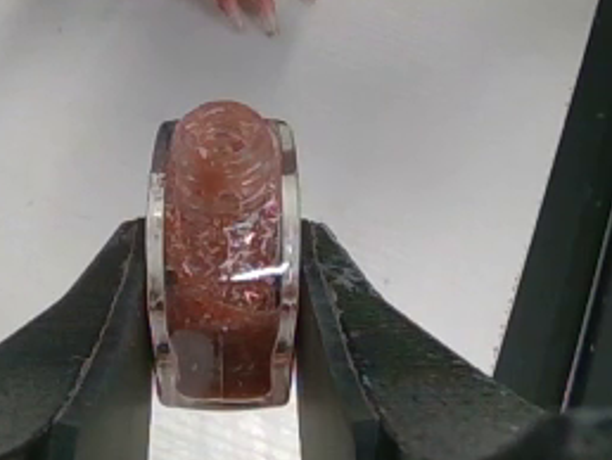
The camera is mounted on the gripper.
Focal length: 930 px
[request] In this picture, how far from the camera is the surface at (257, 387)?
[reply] The camera is 5.5 inches from the surface at (257, 387).
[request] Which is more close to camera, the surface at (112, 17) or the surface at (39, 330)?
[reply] The closer one is the surface at (39, 330).
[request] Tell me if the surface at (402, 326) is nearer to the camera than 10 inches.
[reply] Yes.
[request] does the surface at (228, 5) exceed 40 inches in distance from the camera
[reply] No.
